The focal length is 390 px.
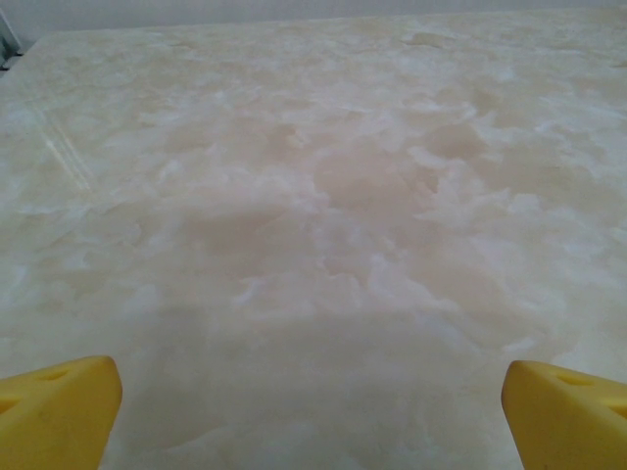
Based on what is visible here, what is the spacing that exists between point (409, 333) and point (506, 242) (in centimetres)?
7.3

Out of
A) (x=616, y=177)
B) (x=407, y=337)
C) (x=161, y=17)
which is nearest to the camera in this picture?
(x=407, y=337)

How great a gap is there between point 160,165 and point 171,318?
11.1 centimetres

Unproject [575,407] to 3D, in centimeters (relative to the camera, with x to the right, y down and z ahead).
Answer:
(5.0, 3.1, 7.0)

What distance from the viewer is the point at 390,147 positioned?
24.2cm

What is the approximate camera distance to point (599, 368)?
15.0cm

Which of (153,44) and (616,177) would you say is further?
(153,44)

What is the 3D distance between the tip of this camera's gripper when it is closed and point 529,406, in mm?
50

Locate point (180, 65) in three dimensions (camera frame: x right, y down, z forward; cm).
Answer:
(-10.7, -14.7, 32.6)

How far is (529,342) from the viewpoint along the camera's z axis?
158mm

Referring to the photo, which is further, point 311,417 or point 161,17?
point 161,17

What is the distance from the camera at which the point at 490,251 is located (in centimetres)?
18.8

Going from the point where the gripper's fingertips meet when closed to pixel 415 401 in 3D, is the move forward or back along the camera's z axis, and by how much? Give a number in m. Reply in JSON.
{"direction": "forward", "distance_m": 0.052}

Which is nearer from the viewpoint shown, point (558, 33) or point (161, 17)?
point (558, 33)

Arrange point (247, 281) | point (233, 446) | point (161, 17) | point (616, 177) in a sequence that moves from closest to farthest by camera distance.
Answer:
point (233, 446)
point (247, 281)
point (616, 177)
point (161, 17)

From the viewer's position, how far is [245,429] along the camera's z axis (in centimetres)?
14.2

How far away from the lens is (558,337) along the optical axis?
0.522ft

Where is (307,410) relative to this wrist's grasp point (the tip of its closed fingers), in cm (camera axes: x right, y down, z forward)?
(-0.1, 3.1, 5.2)

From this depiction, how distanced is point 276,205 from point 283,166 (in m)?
0.032

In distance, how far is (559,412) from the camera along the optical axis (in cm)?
7.5

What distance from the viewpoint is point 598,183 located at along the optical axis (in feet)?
0.703

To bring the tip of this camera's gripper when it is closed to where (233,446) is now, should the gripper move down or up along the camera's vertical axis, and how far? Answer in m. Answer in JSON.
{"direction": "down", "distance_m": 0.041}

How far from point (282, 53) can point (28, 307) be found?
26.8 centimetres

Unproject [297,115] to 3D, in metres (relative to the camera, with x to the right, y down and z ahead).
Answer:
(-0.007, -0.086, 0.269)

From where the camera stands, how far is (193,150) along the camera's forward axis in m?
0.250

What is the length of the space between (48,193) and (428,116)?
0.248 m

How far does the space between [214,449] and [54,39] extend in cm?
41.6
